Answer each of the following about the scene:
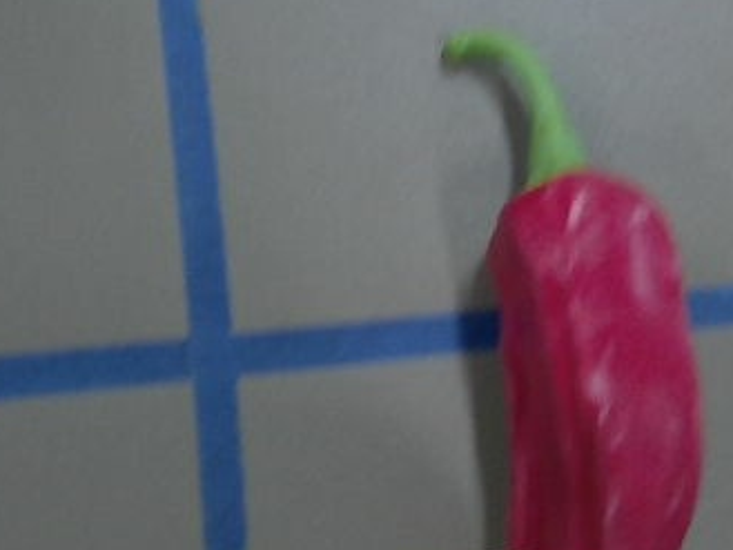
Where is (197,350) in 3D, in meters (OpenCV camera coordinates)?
(-0.038, 0.017, 0.235)

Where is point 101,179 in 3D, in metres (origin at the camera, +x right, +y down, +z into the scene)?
(-0.061, -0.022, 0.243)

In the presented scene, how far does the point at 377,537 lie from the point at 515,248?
0.072 metres

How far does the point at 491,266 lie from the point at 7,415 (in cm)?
11.3

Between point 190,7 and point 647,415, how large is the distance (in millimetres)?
143

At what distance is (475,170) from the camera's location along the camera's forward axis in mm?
248

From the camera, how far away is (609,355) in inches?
8.05

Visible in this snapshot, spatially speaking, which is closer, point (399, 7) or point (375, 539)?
point (375, 539)

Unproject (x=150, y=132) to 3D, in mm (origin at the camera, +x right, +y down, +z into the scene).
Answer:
(-50, -33, 246)

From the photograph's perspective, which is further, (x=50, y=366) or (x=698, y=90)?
(x=698, y=90)

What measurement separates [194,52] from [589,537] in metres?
0.144

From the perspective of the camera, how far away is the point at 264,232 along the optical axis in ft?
0.794

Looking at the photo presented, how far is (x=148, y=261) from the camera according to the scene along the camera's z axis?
239 millimetres

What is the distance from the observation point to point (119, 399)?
9.12 inches

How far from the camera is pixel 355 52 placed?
25.3cm

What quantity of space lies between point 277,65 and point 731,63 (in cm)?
11.3

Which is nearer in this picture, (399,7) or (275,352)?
(275,352)

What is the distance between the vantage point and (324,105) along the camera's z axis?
250mm

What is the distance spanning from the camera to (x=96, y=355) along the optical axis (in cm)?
23.3

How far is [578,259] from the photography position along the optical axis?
21.1cm

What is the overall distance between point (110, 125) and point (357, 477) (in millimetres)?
99
